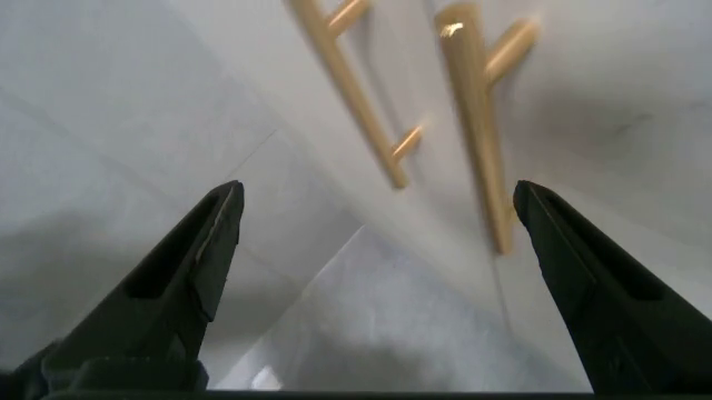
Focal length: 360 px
what depth is the surface at <287, 236> at
(in mm) No need to be exact. Number only.
783
Farther one, the surface at <283, 343> or the surface at <61, 43>?
surface at <283, 343>
What distance is the surface at <76, 271> from the camera at (mm)? No need to be exact. Number only.
552
Could you estimate how far the surface at <78, 162> is from the camera (mm)? No need to be exact. Number only.
476
Work out how far the surface at <273, 371> is from the camera's viewpoint. (in mm) No need to be exact. Number only.
850
The surface at <317, 232> is less than 400 millimetres from camera, true?
No
